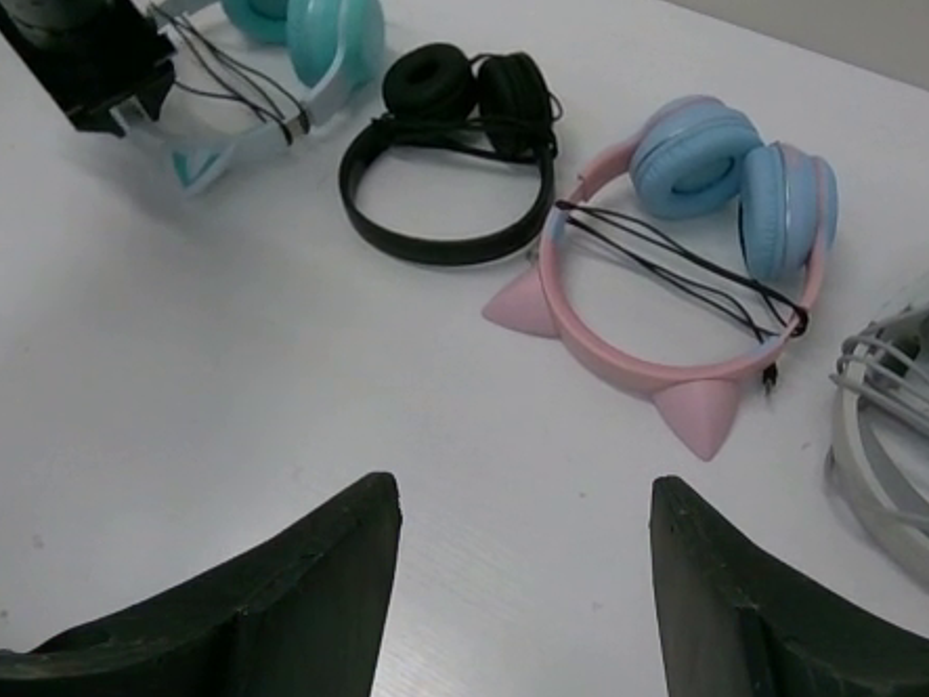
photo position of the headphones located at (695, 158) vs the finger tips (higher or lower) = higher
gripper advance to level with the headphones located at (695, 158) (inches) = 14.3
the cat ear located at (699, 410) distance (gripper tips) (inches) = 13.4
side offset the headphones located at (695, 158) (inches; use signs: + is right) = 3.6
